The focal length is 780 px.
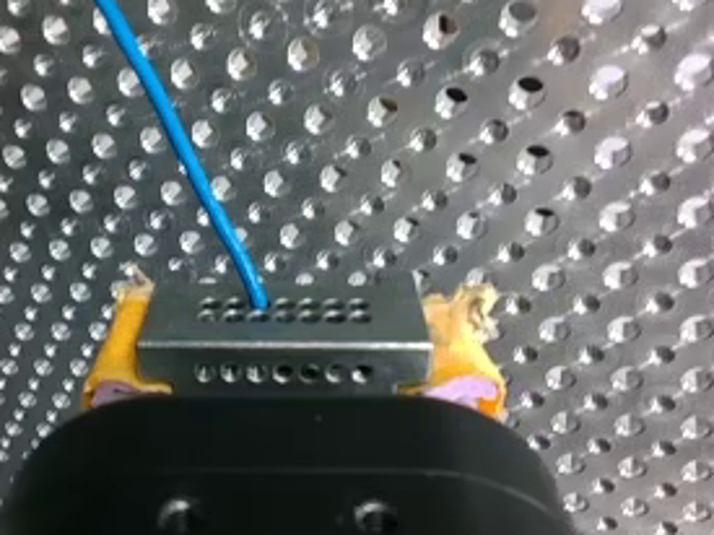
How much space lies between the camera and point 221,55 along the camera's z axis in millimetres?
233

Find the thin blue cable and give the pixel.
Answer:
(183, 146)

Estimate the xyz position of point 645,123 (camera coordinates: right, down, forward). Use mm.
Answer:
(75, -38, 214)

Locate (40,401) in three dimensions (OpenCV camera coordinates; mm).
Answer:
(-150, 63, 358)

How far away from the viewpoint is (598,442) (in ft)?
0.911

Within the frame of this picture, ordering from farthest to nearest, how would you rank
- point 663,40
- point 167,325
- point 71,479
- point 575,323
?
point 575,323 > point 663,40 > point 167,325 > point 71,479

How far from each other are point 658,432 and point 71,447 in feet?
0.759

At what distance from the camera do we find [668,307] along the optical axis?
0.243 metres

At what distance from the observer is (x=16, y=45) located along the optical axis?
0.256 meters

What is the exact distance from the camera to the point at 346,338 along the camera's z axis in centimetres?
11.0

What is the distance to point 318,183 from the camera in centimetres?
25.0

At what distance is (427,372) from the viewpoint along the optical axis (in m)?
0.111

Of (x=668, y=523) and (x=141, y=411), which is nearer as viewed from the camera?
(x=141, y=411)

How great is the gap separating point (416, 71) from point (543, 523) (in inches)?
6.60

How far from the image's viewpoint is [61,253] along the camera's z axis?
0.992ft

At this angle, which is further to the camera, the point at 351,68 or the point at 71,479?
the point at 351,68

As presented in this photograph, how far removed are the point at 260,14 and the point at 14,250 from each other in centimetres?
15.5

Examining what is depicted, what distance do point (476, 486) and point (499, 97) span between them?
160 millimetres
